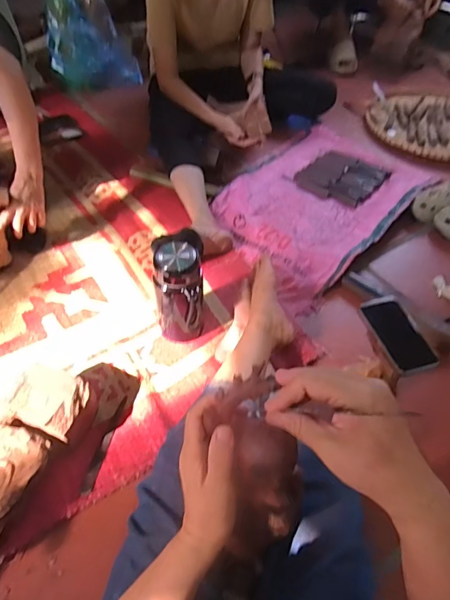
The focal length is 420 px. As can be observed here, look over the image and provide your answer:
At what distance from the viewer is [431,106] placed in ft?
5.264

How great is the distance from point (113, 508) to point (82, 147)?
3.774 ft

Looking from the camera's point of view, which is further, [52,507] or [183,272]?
[183,272]

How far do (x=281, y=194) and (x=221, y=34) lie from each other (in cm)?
57.7

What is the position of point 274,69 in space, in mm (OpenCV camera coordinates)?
(186, -864, 1696)

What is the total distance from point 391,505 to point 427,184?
1.164 meters

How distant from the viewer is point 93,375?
855 millimetres

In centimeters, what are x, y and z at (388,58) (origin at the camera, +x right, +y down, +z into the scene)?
(63.3, -92.7, 174.7)

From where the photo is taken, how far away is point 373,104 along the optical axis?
1585mm

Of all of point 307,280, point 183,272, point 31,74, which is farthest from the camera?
point 31,74

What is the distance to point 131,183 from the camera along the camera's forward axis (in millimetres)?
1308

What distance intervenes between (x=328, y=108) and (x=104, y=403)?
3.998 ft

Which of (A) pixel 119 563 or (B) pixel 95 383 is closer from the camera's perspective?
(A) pixel 119 563

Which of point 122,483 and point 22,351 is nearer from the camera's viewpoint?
point 122,483

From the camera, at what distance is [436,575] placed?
26.3 centimetres

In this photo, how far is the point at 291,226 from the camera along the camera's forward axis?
1.145 m

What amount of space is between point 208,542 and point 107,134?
1.426 metres

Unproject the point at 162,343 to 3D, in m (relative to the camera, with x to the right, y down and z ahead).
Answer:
(-0.135, 0.097, 0.909)

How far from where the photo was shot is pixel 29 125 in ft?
3.237

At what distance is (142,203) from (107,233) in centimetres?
16.6

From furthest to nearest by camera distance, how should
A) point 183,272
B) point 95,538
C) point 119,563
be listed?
point 183,272
point 95,538
point 119,563

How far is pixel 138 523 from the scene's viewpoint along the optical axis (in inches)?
19.61

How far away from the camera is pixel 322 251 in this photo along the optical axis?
1.064 metres
